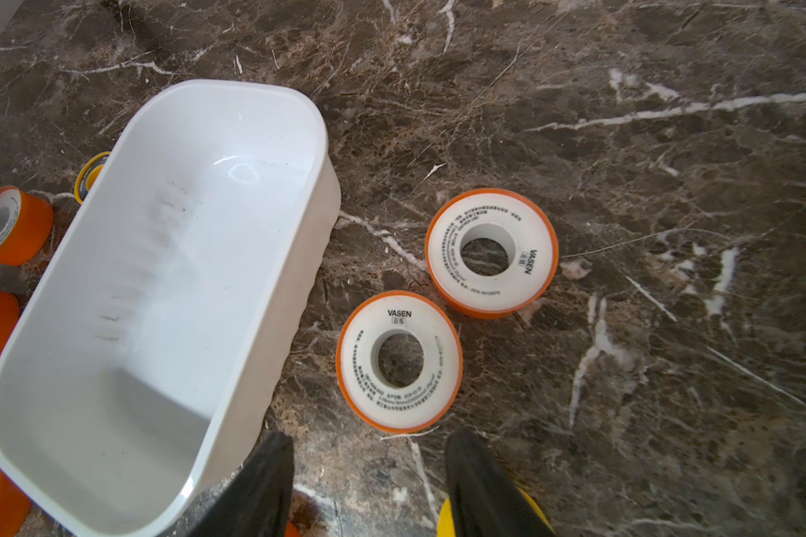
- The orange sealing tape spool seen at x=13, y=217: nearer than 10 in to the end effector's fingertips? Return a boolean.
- false
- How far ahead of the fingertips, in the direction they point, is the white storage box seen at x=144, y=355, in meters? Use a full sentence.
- The approach depth from the fingertips to the white storage box seen at x=144, y=355 is about 0.121 m.
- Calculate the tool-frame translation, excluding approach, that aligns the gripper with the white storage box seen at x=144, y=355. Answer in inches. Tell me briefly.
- You'd move 6.9 in to the left and 2.9 in down.
